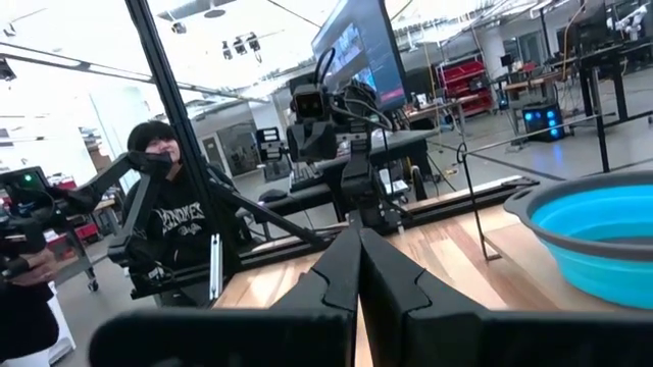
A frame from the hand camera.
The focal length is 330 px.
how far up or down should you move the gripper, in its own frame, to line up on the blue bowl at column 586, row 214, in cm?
Move 11.6 cm down.

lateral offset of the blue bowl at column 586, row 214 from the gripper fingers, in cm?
Looks like 30.0 cm right.

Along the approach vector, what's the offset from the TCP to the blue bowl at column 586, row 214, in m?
The blue bowl at column 586, row 214: 0.266 m.

